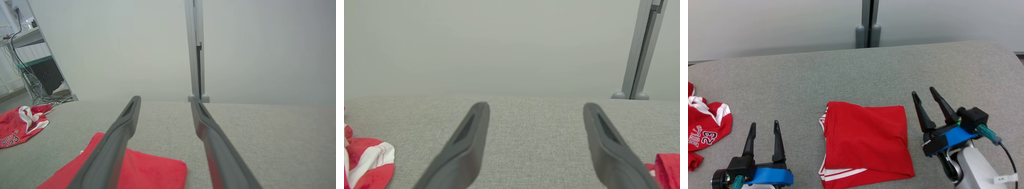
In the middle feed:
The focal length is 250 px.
Depth of pixel (349, 117) from the viewer?
A) 80.2 cm
B) 18.9 cm
C) 9.1 cm
D) 38.9 cm
D) 38.9 cm
Depth of pixel (570, 101) from the viewer?
A) 18.0 cm
B) 39.6 cm
C) 3.7 cm
D) 8.2 cm
B) 39.6 cm
Depth of pixel (463, 58) from the viewer?
A) 202.1 cm
B) 70.8 cm
C) 119.7 cm
D) 341.4 cm
B) 70.8 cm
Depth of pixel (407, 33) from the viewer?
A) 69.9 cm
B) 146.1 cm
C) 305.7 cm
D) 639.5 cm
A) 69.9 cm
Depth of pixel (624, 31) from the viewer?
A) 31.8 cm
B) 60.8 cm
C) 16.6 cm
D) 8.7 cm
B) 60.8 cm
Depth of pixel (528, 43) from the viewer?
A) 66.0 cm
B) 107.2 cm
A) 66.0 cm
Tell me the distance between the camera and pixel (579, 174).
A) 15.6 cm
B) 24.6 cm
B) 24.6 cm
